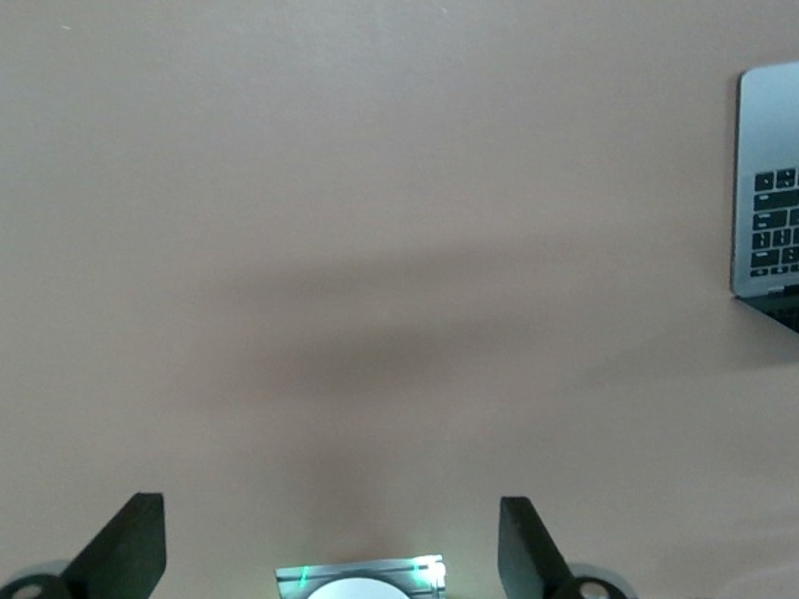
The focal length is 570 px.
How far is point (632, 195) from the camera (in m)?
0.528
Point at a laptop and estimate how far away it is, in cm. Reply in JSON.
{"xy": [785, 172], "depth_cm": 51.5}
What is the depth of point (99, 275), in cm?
55.8
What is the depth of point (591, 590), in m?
0.104
